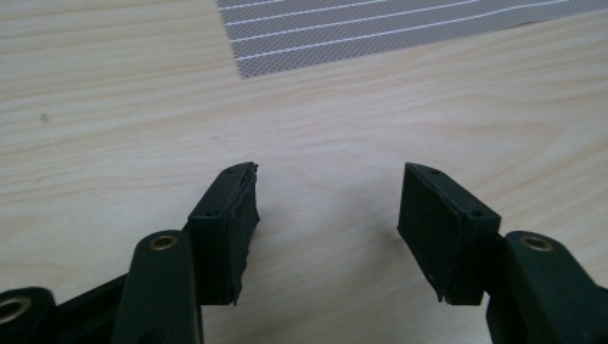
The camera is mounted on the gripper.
Query: Compute the norm of the vector from the point at [303, 244] to the point at [200, 36]. Answer in mm.
Result: 117mm.
Query: Is the gap between the camera and the point at [200, 36] smaller than 300mm? Reply YES or NO.
Result: YES.
Query: So is the point at [303, 244] further from the camera than 60mm, would you say? Reply YES or NO.
Result: YES.
Query: Work out whether the point at [494, 39] or the point at [217, 131] is the more distant one.
Result: The point at [494, 39].
Query: what is distance of the point at [396, 214] to the camera
Answer in mm.
Result: 117mm.
